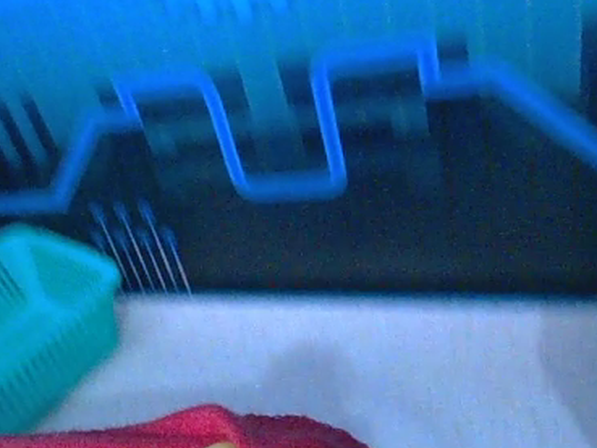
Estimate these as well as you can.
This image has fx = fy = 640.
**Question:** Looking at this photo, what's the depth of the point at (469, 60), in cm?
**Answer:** 57.1 centimetres.

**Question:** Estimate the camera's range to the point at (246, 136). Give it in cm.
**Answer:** 67.5 centimetres.

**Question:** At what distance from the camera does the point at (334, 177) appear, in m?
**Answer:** 0.677 metres.

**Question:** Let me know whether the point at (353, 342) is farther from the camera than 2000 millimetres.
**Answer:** No.

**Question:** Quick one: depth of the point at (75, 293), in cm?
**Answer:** 81.5 centimetres.

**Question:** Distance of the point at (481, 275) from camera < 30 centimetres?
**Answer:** No.

